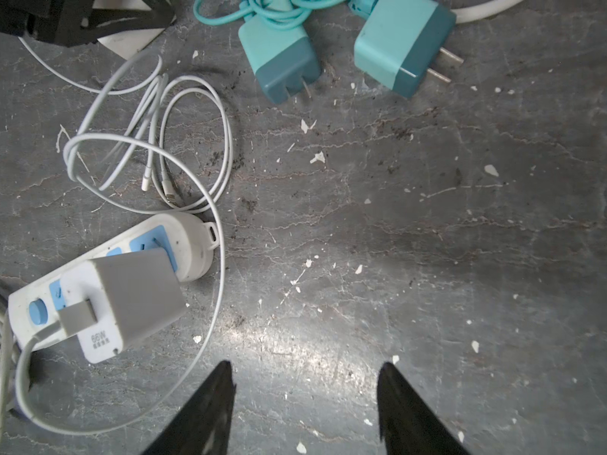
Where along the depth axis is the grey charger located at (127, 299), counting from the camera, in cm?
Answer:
14.4 cm or so.
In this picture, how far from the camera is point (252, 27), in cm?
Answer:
It's 16.9 cm away.
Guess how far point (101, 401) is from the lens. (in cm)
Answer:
It's 23.9 cm away.
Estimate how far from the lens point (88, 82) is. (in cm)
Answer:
23.9 cm.
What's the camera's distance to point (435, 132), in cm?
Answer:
That's 16.6 cm.
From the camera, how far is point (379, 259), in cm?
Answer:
17.6 cm, roughly.
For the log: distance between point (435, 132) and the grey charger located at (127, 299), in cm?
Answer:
They're about 21.0 cm apart.
